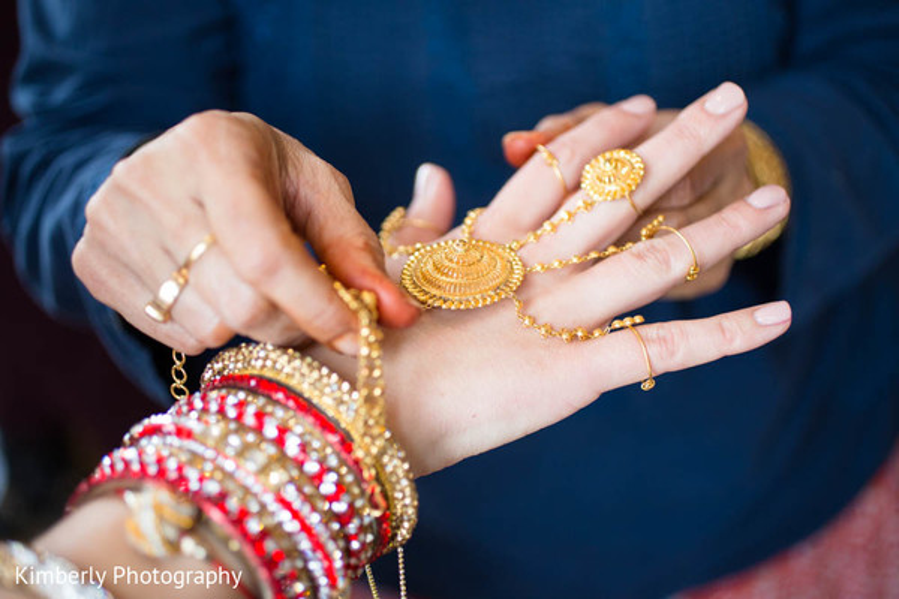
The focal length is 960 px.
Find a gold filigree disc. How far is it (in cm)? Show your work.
Location: (462, 274)
Edges: (400, 277), (523, 270)
Size in the image = √((523 - 400)² + (277 - 270)²) = 123 px
Real size ≈ 4.5 cm
Depth = focal length · real size / size in the image = 960 · 4.5 / 123 = 35.1 cm
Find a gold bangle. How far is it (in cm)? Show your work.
Location: (760, 177)
Edges: (763, 131), (763, 249)
Size in the image = 249 - 131 = 118 px
Real size ≈ 4.9 cm
Depth = focal length · real size / size in the image = 960 · 4.9 / 118 = 39.9 cm
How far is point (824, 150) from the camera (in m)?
0.41
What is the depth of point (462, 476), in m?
0.46
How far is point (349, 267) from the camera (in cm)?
29.4
